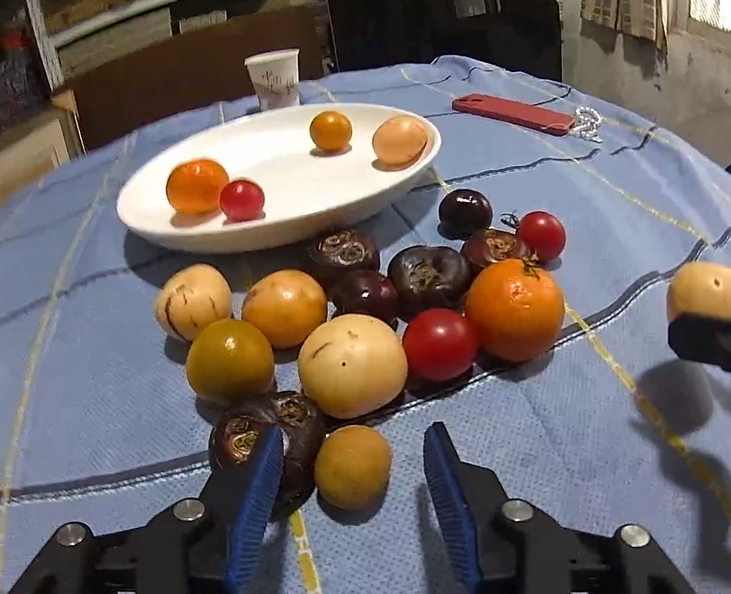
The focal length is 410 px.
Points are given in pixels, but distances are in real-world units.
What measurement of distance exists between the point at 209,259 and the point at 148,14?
4.207 ft

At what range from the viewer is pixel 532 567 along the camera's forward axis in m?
0.06

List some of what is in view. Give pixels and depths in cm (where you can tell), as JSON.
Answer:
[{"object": "dark brown wrinkly fruit", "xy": [251, 433]}, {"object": "small tan round fruit", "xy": [351, 467], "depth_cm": 12.2}]

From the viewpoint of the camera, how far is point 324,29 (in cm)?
117.5

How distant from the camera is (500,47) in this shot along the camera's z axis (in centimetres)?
130.2

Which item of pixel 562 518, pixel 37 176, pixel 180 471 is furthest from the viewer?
pixel 37 176

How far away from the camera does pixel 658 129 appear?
0.36 metres

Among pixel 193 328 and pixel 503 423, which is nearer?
pixel 503 423

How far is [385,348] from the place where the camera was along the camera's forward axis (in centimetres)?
15.2

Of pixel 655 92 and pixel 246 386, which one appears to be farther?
pixel 655 92

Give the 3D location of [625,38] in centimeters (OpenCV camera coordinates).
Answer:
(102.9, -105.2, 111.5)

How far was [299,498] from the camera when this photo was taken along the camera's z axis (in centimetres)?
13.3

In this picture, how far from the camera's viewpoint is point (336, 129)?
1.089ft

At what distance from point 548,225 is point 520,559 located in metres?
0.20

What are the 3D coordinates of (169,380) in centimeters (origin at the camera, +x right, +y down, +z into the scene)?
(-9.7, 4.0, 18.1)

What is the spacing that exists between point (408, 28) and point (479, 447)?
141.3 cm

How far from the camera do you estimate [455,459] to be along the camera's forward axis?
0.318 ft

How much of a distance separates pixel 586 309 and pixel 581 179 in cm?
17.5
